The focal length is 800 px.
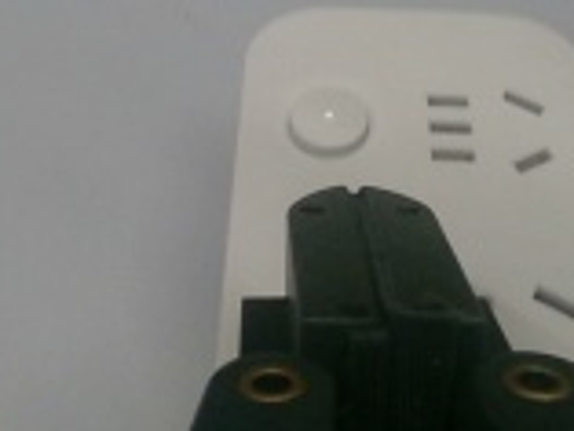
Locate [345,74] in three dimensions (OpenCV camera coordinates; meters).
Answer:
(0.012, -0.028, 0.161)

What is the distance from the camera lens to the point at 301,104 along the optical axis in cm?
15.3

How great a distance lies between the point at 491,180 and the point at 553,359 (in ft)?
0.24

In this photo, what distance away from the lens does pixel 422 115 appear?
0.15m

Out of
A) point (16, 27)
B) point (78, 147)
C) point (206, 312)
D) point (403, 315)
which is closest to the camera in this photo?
point (403, 315)

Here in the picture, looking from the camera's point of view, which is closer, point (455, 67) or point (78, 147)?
point (455, 67)

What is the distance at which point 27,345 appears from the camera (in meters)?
0.15

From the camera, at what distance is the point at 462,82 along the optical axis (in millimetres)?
159

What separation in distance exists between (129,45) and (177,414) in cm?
9.9

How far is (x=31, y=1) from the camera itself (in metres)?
0.21

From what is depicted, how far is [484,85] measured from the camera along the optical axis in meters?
0.16

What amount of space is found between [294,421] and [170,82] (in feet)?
0.46

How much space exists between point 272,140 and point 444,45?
0.04 m

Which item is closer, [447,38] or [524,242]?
[524,242]

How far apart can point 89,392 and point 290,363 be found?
86 millimetres

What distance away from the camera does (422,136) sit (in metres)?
0.15

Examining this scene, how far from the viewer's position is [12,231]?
17.0 cm

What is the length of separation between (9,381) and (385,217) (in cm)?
8.8

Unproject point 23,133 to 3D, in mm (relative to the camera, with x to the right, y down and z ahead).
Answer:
(-62, -19, 185)

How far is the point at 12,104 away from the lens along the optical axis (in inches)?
7.50

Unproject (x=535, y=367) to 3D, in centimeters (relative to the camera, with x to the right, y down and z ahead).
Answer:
(2.3, 1.4, 7.4)

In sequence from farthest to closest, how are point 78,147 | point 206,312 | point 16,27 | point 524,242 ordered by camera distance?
point 16,27, point 78,147, point 206,312, point 524,242

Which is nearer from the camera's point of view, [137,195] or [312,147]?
[312,147]
